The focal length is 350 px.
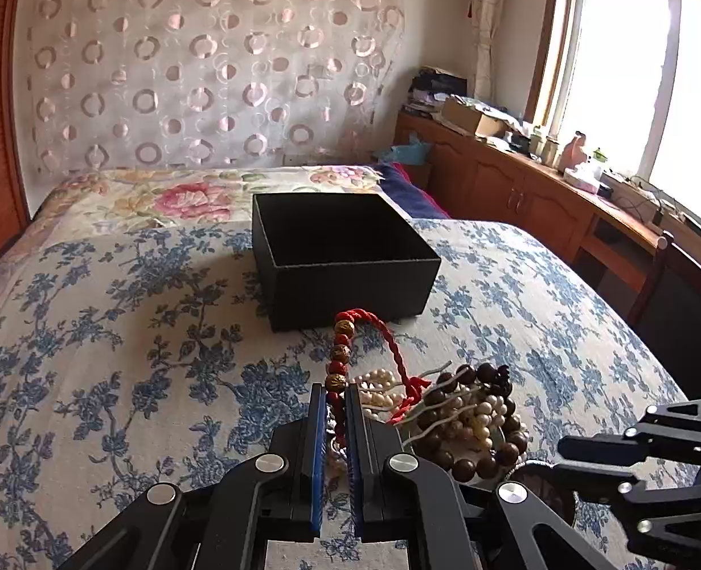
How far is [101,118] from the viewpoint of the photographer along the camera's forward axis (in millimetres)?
1456

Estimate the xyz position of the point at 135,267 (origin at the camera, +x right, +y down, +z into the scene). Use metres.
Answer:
(-0.202, -0.019, 0.286)

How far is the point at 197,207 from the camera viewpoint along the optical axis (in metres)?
1.034

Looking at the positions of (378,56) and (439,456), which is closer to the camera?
(439,456)

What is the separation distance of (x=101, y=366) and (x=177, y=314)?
0.242ft

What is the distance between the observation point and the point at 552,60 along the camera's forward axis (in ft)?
4.901

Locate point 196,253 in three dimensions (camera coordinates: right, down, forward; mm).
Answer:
(-149, -32, 318)

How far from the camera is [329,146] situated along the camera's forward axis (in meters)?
2.143

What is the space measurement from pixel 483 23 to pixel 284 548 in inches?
97.67

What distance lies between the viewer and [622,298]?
1.189m

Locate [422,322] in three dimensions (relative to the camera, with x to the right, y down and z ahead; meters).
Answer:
(0.061, 0.031, 0.289)

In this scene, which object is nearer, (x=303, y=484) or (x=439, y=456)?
(x=303, y=484)

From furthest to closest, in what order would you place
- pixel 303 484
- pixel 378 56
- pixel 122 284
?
1. pixel 378 56
2. pixel 122 284
3. pixel 303 484

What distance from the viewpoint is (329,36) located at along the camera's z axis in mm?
1712

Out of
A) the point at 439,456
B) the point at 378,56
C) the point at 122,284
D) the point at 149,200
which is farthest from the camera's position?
the point at 378,56

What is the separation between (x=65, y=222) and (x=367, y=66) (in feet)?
6.190

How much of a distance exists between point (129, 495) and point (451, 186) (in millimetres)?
1981

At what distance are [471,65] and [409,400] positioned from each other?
2360 mm

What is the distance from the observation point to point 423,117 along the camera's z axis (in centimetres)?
204.8

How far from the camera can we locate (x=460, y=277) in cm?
35.9

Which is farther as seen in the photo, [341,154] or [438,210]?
[341,154]

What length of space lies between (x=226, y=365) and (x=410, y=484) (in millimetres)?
177

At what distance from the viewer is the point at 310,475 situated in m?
0.074
